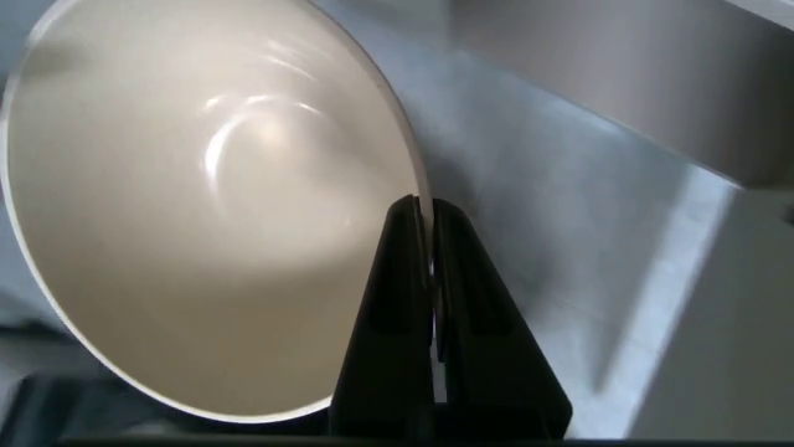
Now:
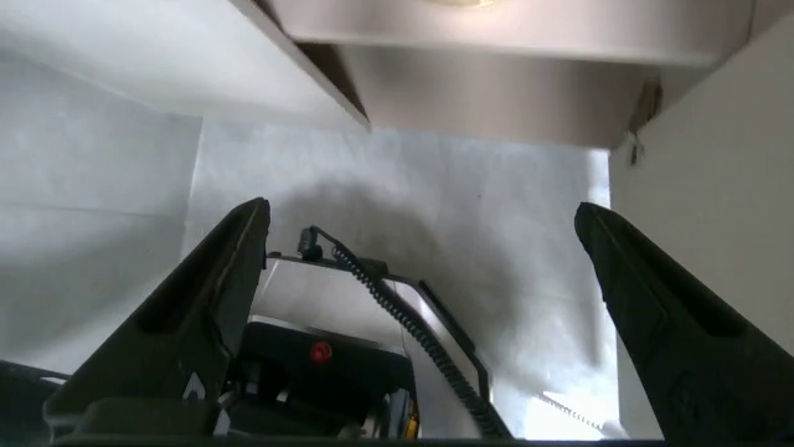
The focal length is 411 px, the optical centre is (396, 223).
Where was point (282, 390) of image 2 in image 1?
hidden
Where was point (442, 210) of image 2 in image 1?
[493, 175]
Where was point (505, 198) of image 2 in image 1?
[573, 185]
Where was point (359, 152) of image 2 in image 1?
[416, 68]
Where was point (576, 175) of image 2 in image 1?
[664, 187]
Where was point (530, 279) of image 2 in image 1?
[564, 285]
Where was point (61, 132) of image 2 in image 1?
out of view
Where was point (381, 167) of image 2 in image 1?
[438, 97]
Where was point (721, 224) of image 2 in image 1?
out of view
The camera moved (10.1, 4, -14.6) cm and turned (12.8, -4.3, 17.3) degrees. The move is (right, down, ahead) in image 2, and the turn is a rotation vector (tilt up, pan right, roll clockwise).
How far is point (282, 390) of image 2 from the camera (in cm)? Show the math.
Match in image 1: hidden, so can't triangulate
Depth by eye ≈ 60.8 cm
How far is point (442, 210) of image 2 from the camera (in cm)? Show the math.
Match in image 1: (493, 175)
Lens distortion: small
With the camera's turn undone = (493, 175) rotated by (-12.8, 4.3, -17.3) degrees = (520, 234)
Parallax in x = 520 - 442 = 78 px
Pixels from centre = 520 - 396 = 124 px
Depth = (focal length * move right - pixels from centre * move ahead) / parallax = (411 * 10.1 - 124 * (-14.6)) / 78 = (4151.1 - (-1810.4)) / 78 = 5961.5 / 78 = 76.4 cm
